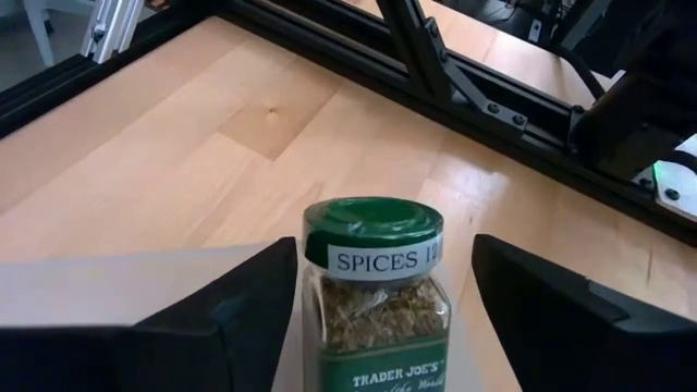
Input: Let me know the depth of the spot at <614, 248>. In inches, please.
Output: About 9.7in
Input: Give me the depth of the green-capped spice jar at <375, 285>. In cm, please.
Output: About 10.9cm
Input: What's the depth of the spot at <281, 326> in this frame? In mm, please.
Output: About 95mm
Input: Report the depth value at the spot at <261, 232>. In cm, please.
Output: About 20.2cm
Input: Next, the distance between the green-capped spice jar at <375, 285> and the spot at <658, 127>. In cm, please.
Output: About 22.7cm
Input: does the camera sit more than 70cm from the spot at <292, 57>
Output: Nope
